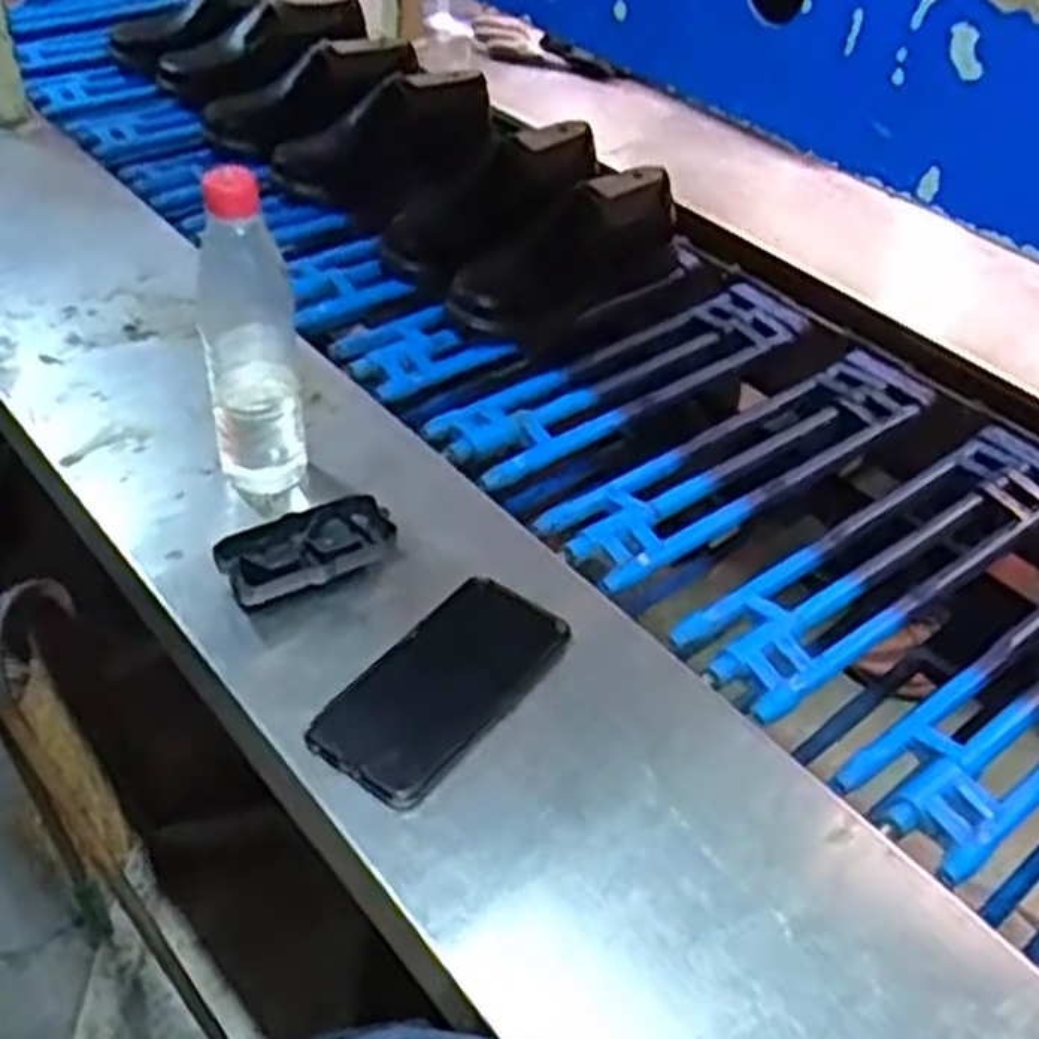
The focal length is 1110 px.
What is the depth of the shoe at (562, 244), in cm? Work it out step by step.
Opposite edges: (451, 313), (672, 195)
Real size across the view: about 23.6 cm
Size in the image = sqrt((672 - 451)^2 + (313 - 195)^2) = 251 px
Distance = focal length * real size / size in the image = 1110 * 23.6 / 251 = 104.4 cm
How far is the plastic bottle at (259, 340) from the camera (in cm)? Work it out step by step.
Opposite edges: (234, 163), (265, 516)
Real size across the view: about 22.9 cm
Size in the image = sqrt((265 - 234)^2 + (516 - 163)^2) = 354 px
Distance = focal length * real size / size in the image = 1110 * 22.9 / 354 = 71.8 cm
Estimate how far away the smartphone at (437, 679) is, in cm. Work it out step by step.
Opposite edges: (526, 598), (349, 778)
Real size across the view: about 14.9 cm
Size in the image = sqrt((526 - 349)^2 + (778 - 598)^2) = 252 px
Distance = focal length * real size / size in the image = 1110 * 14.9 / 252 = 65.6 cm
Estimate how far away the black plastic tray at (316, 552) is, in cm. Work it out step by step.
Opposite edges: (222, 574), (387, 511)
Real size across the view: about 11.5 cm
Size in the image = sqrt((387 - 222)^2 + (574 - 511)^2) = 177 px
Distance = focal length * real size / size in the image = 1110 * 11.5 / 177 = 72.1 cm
